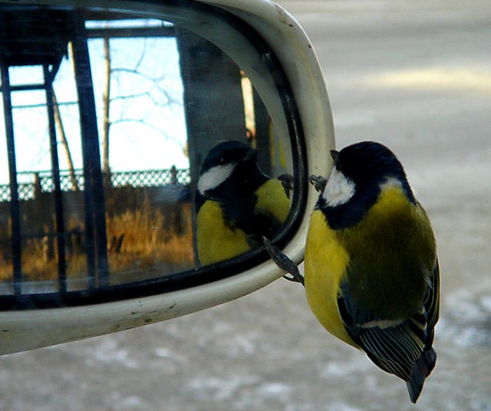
point [348, 237] to the great tit bird at pixel [374, 263] straight line: 0.8 in.
camera-nearest of point [146, 152] and the great tit bird at pixel [374, 263]: Point [146, 152].
depth at point [6, 57]: 17.3 in.
camera-to-point [348, 237] distance: 21.5 in.
